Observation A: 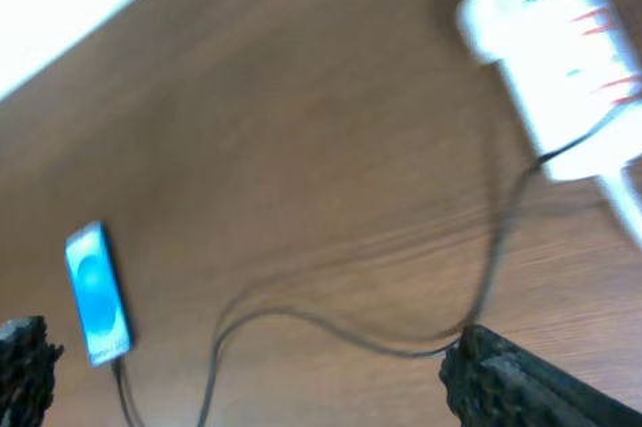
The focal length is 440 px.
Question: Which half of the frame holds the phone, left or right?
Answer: left

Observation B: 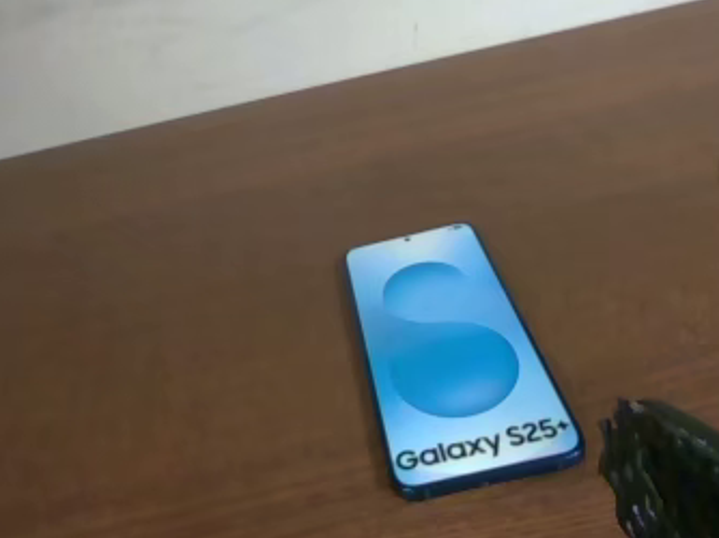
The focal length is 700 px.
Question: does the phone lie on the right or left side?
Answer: right

